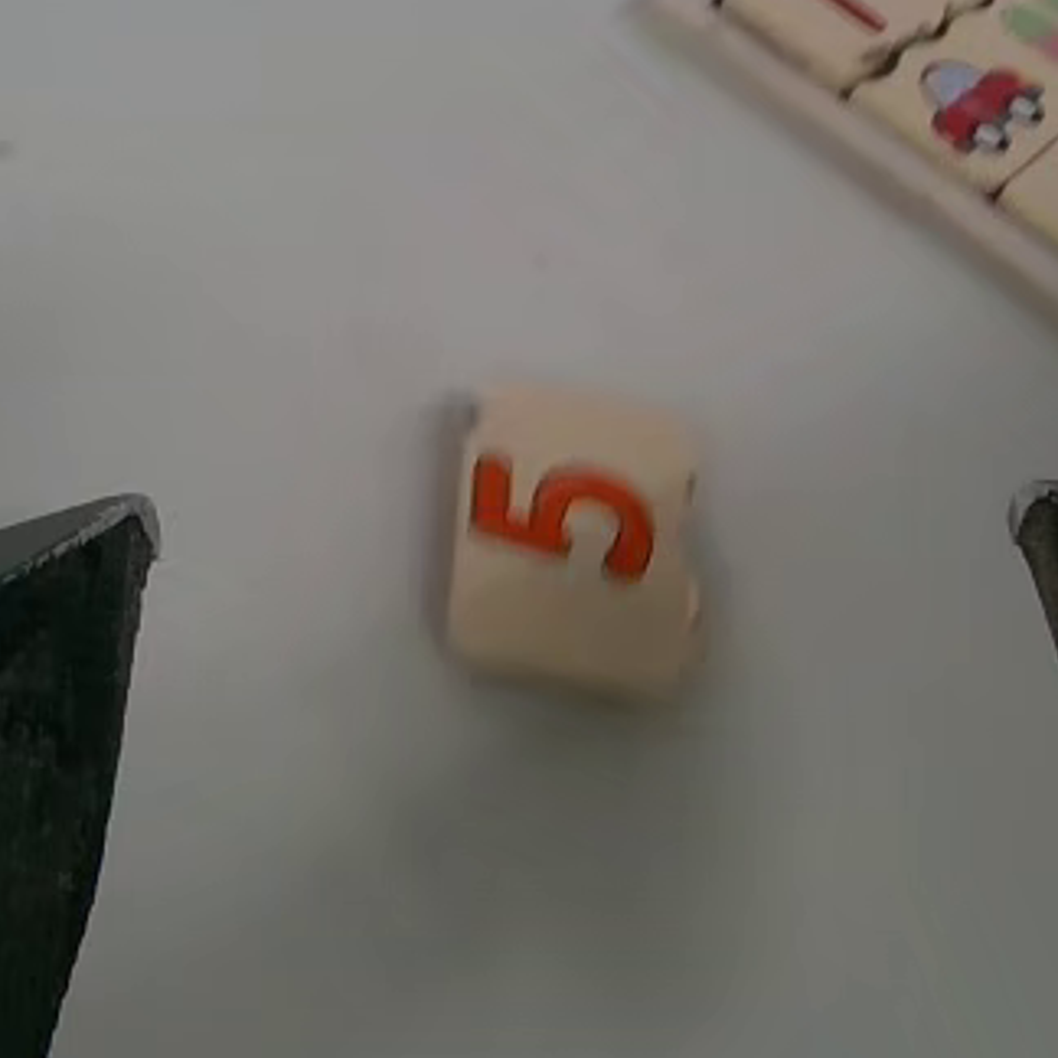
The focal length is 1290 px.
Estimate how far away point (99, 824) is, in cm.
8.7
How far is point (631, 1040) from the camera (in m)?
0.11
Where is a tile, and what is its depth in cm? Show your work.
Location: (576, 595)
Edges: (454, 530), (688, 552)
Size in pixels = √((688 − 454)² + (552 − 530)²) = 235 px
True size ≈ 2.6 cm
Depth = focal length × true size ÷ size in pixels = 1290 × 2.6 ÷ 235 = 14.3 cm
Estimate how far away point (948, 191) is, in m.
0.19
